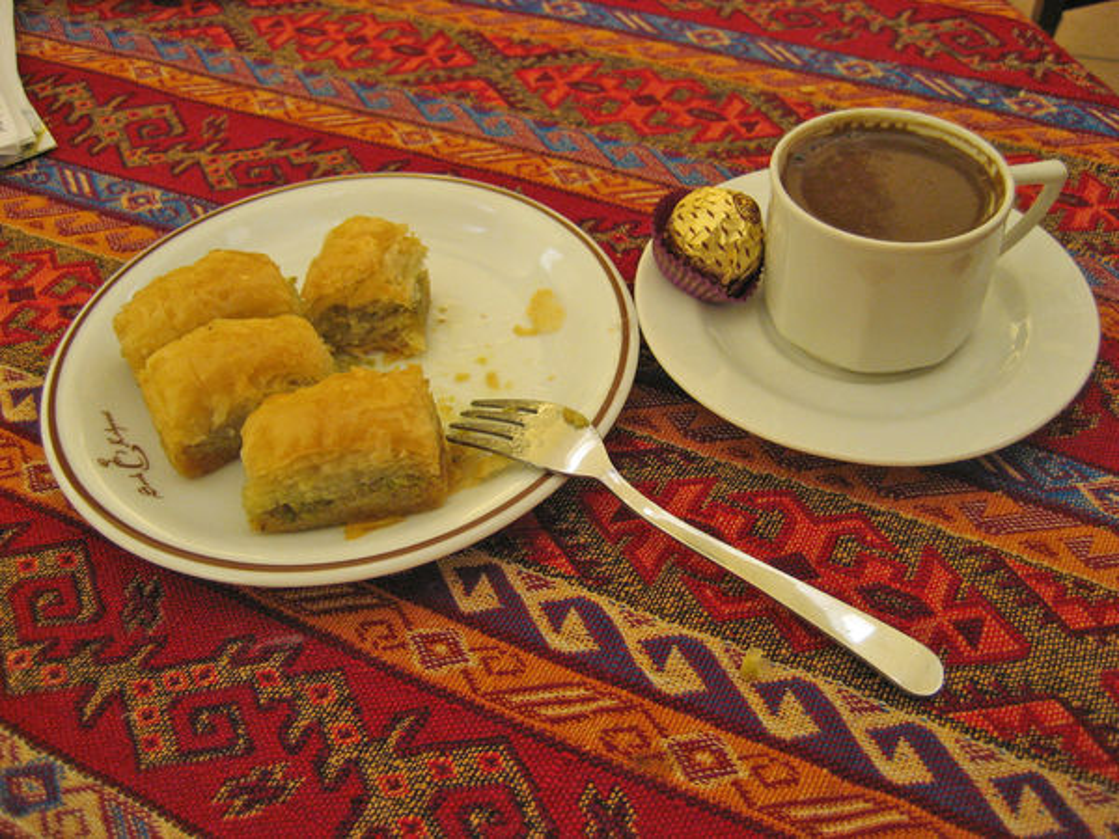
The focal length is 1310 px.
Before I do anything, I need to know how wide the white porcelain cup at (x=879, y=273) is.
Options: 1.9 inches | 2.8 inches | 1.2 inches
2.8 inches

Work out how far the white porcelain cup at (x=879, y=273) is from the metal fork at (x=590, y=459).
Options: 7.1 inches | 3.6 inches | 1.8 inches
3.6 inches

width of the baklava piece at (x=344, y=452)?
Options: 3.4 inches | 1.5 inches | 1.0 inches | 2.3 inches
1.5 inches

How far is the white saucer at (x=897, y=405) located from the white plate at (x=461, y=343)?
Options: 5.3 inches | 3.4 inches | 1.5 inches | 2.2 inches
5.3 inches

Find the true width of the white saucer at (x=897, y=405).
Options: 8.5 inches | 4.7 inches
4.7 inches

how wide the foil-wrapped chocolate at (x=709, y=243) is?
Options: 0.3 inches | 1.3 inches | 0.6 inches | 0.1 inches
1.3 inches

